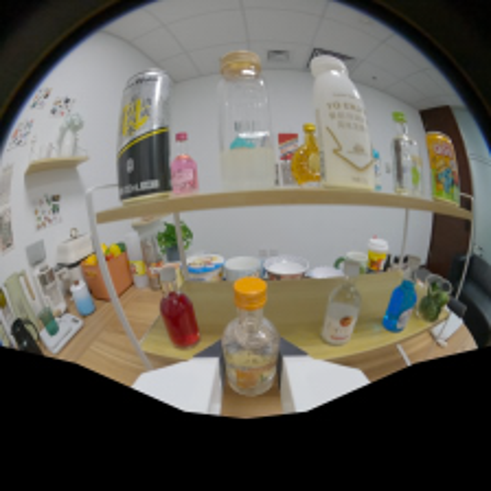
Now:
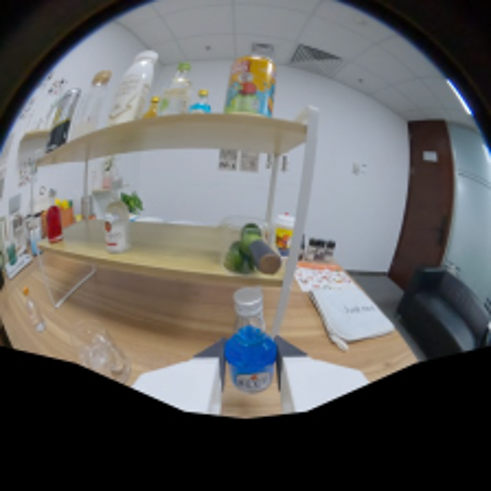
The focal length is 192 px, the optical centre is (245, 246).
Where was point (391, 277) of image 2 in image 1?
[430, 268]
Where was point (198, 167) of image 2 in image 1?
hidden
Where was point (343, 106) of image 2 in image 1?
[364, 106]
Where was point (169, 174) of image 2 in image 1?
hidden
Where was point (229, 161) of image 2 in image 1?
hidden
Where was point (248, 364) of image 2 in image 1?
moved
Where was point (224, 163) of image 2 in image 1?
hidden
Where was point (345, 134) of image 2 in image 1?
[372, 135]
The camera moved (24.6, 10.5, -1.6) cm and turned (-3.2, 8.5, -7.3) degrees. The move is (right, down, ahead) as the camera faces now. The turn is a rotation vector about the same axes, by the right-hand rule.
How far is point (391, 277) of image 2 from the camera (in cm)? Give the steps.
Same point in image 1: (430, 268)
Lens distortion: too large to triangulate
Depth ≈ 230.7 cm
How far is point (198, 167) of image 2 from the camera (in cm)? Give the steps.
Same point in image 1: hidden, so can't triangulate
Depth ≈ 186.7 cm
